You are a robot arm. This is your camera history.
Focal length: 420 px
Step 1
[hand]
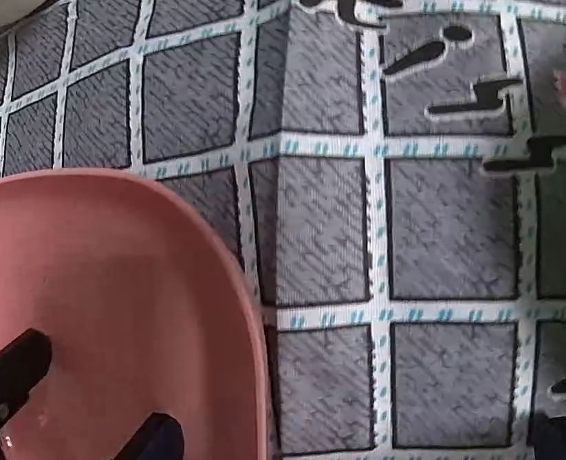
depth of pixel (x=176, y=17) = 0.145m.
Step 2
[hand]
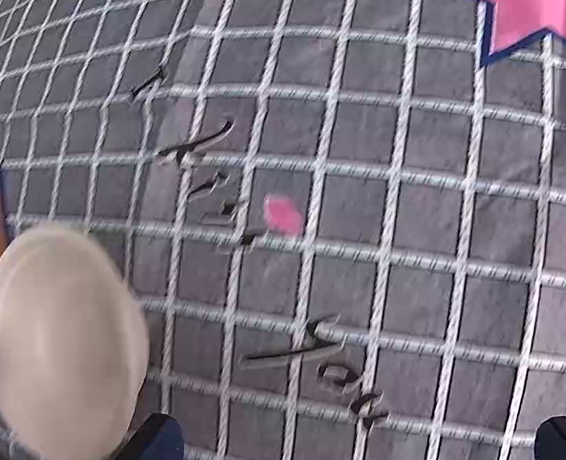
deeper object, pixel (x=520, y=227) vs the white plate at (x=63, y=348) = The white plate at (x=63, y=348).
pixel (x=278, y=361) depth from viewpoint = 0.210m.
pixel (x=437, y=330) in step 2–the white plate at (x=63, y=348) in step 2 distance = 0.220m.
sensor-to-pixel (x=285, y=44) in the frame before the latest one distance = 0.132m.
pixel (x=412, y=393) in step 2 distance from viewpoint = 0.190m.
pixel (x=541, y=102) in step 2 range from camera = 0.186m.
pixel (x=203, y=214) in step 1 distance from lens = 0.139m.
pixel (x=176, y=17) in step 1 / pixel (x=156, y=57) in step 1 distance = 0.017m.
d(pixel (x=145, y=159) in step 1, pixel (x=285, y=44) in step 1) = 0.062m.
